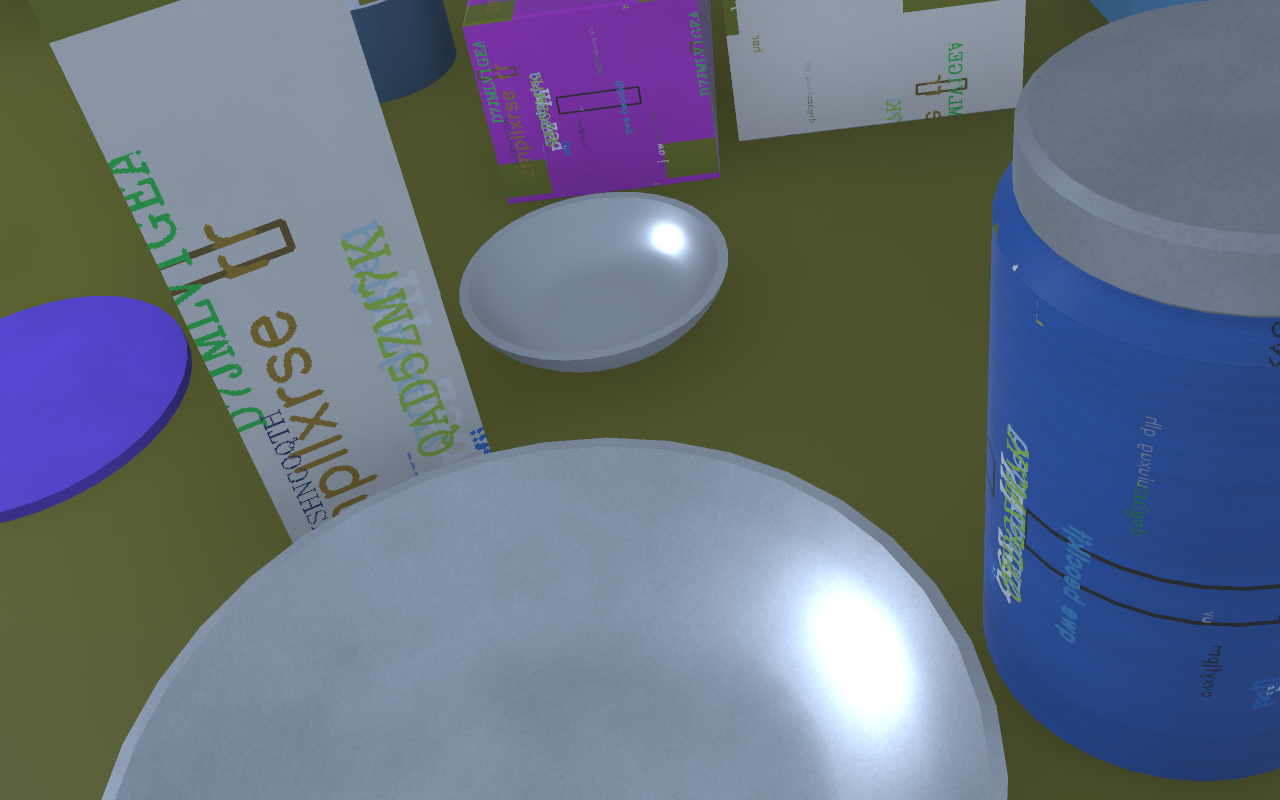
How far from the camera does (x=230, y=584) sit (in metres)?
0.359

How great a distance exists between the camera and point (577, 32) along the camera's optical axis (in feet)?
1.403

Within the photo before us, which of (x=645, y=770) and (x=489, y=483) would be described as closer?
(x=645, y=770)

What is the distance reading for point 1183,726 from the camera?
0.259m

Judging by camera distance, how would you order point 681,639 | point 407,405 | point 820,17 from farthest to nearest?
point 820,17
point 407,405
point 681,639

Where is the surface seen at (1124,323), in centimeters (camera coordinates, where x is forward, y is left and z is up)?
(20.7, -7.3, 1.2)

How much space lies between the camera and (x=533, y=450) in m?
0.332

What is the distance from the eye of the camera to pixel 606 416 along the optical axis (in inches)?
15.16

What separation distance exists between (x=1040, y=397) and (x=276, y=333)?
0.177 metres

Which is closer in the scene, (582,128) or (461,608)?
(461,608)

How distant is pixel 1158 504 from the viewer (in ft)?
0.733

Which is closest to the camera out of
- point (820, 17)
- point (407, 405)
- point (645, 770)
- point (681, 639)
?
point (645, 770)

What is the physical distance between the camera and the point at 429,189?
1.601ft

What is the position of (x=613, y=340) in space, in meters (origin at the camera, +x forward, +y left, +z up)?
(0.403, 0.008, 0.018)

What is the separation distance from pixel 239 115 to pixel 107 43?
2.9cm

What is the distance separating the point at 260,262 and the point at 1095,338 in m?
0.183

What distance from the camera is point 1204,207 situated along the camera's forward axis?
195 millimetres

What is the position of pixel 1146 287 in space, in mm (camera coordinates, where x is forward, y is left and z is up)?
(201, -75, 17)

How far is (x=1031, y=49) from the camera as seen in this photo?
49.5 centimetres

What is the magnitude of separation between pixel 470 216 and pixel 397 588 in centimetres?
18.1

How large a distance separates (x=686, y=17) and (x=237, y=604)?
227 millimetres
